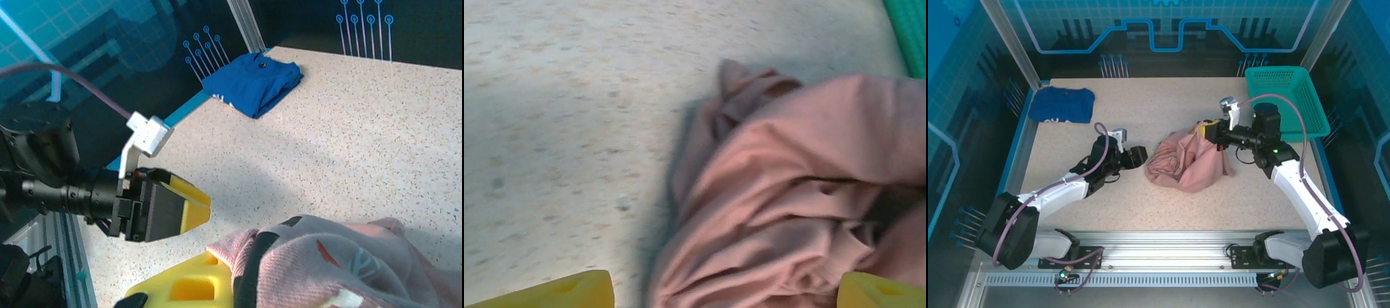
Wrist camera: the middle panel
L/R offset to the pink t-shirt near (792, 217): Right: 0.040 m
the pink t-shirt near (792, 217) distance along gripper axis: 0.103 m
